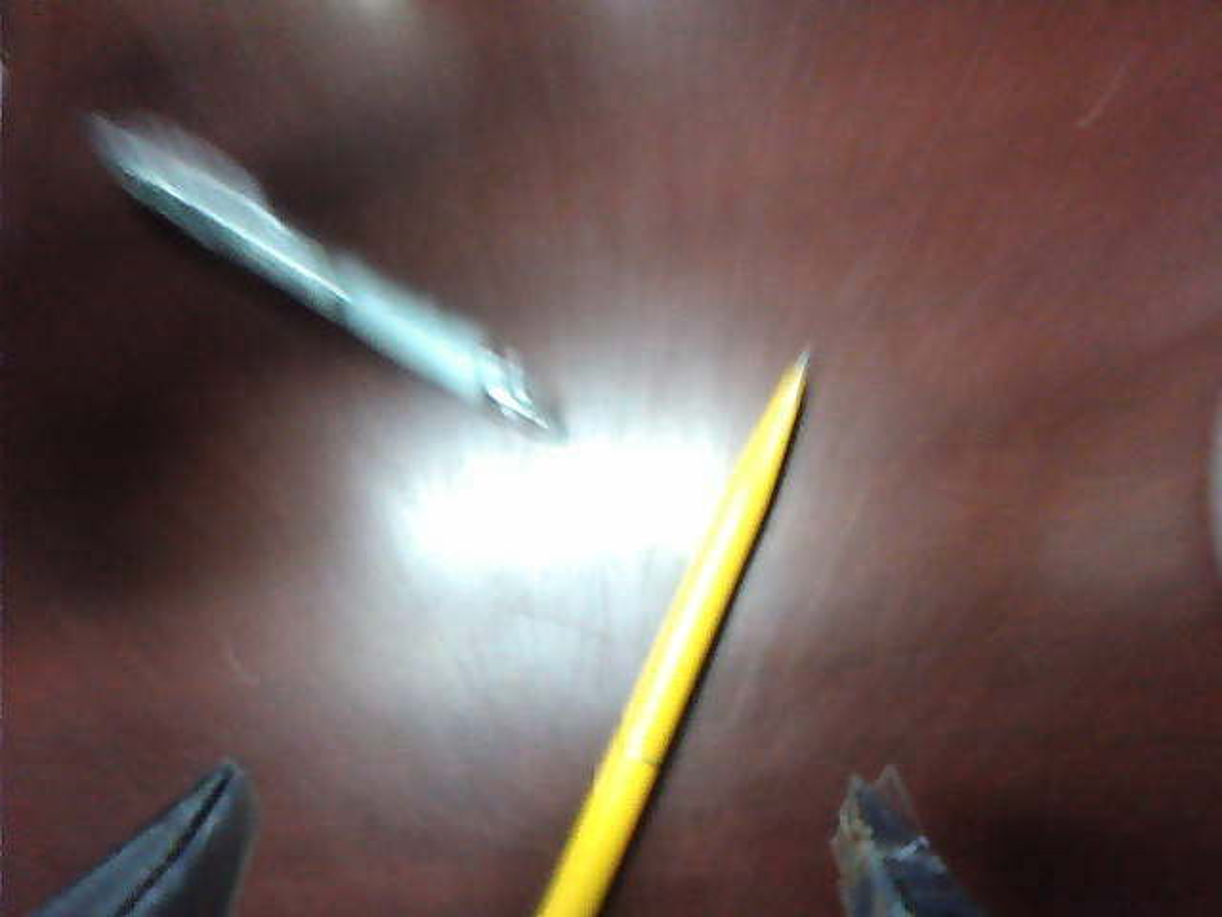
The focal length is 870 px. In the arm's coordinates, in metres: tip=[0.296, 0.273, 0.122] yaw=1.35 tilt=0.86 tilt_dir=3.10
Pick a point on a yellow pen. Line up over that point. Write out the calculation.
Yellow pen: at (688, 631)
Going straight down, the gripper lands at: (648, 763)
Error right in the picture ~ 0.007 m
Error up in the picture ~ 0.023 m
Picture right, in the arm's axes = (cos(yaw), sin(yaw)) = (cos(1.35), sin(1.35)) = (0.219, 0.976)
Picture up, in the arm's axes = (-sin(yaw), cos(yaw)) = (-0.976, 0.219)
Move = error right * picture right + error up * picture up = 0.007 * (0.219, 0.976) + 0.023 * (-0.976, 0.219) = (-0.021, 0.012) m
Goal = tip + move = (0.296, 0.273) + (-0.021, 0.012) = (0.275, 0.285) m
Distance to move = sqrt((-0.021)**2 + 0.012**2) = 0.024 m
Already lined up (within 0.02 m)? 0.024 >= 0.02, so no
